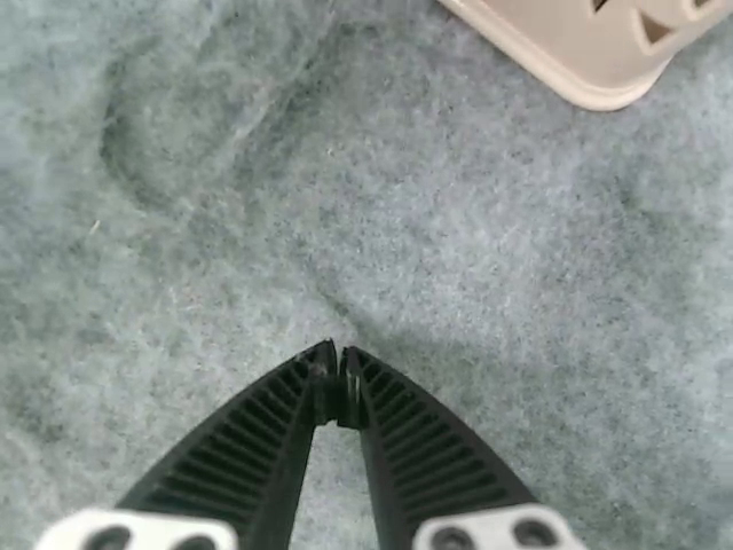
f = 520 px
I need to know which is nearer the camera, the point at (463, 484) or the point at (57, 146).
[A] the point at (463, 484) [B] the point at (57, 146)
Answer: A
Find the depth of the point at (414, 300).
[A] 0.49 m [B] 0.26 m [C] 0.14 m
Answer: C
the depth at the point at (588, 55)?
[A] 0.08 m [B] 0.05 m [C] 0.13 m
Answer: C
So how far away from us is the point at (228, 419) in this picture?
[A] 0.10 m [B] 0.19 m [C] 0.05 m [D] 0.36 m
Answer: A
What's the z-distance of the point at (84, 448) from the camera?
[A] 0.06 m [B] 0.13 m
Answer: B
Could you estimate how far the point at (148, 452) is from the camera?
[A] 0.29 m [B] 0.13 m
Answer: B
